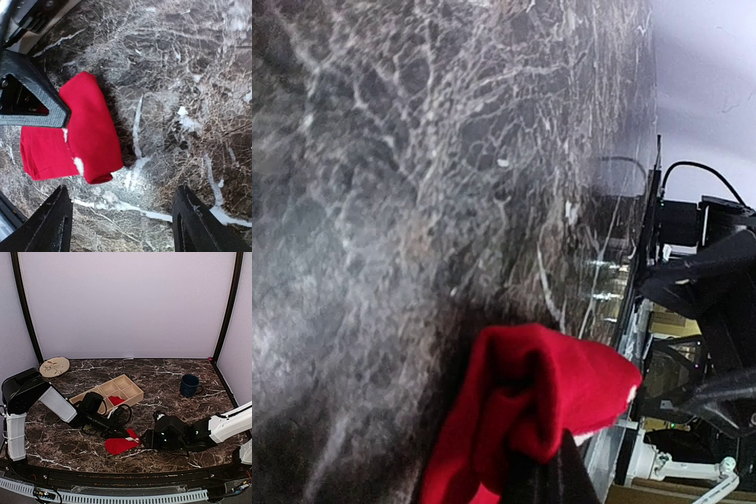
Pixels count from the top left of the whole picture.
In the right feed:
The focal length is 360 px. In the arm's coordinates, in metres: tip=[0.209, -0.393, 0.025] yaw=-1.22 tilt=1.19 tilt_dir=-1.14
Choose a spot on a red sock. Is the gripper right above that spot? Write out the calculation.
Red sock: pixel (527, 404)
Spot straight below the gripper: (490, 424)
Gap right in the picture ≈ -0.008 m, ignoring height (the point only appears right of the landing spot because of the viewpoint)
Gap up in the picture ≈ 0.022 m
Picture right, in the arm's axes = (cos(yaw), sin(yaw)) = (cos(-1.22), sin(-1.22)) = (0.344, -0.939)
Picture up, in the arm's axes = (-sin(yaw), cos(yaw)) = (0.939, 0.344)
Move = gap right × picture right + gap up × picture up = -0.008 × (0.344, -0.939) + 0.022 × (0.939, 0.344) = (0.018, 0.015) m
Target = tip + move = (0.209, -0.393) + (0.018, 0.015) = (0.227, -0.378) m
Distance to move = √(0.018² + 0.015²) = 0.023 m
Lined up (within 0.02 m)? 0.023 ≥ 0.02, so no
